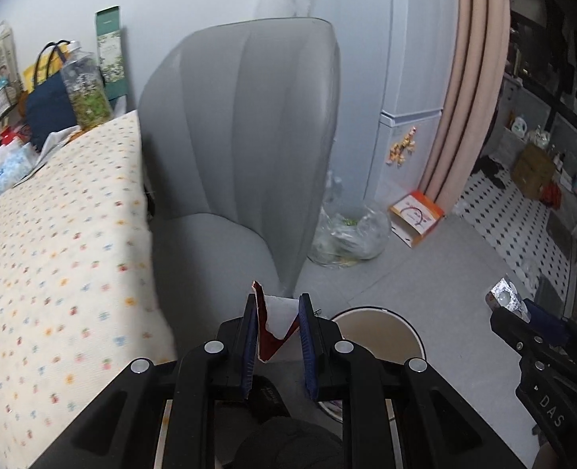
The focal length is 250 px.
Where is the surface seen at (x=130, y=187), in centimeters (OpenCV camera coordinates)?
(-18.2, -5.6, 23.7)

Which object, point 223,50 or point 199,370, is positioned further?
point 223,50

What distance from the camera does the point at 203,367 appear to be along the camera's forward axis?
0.208 ft

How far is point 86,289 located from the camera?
0.449ft

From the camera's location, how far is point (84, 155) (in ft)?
0.957

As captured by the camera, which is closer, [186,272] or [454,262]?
[186,272]

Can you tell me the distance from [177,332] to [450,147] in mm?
1258

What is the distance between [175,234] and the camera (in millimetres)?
560

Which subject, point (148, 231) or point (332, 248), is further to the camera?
point (332, 248)

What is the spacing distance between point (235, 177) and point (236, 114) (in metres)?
0.140

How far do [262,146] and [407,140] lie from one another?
68.6cm

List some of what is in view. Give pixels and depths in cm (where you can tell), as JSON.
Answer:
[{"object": "dotted table", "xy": [51, 240]}, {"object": "torn red-and-white wrapper", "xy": [273, 323], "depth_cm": 11.6}, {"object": "grey chair", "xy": [245, 144], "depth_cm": 44.8}]

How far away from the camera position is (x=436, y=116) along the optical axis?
33.65 inches

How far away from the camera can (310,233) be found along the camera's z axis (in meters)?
0.396

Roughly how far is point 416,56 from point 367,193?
596mm

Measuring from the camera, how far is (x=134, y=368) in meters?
0.057

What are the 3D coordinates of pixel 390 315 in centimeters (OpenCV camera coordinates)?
(21.0, 16.3, 45.0)

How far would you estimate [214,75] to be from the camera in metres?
0.407
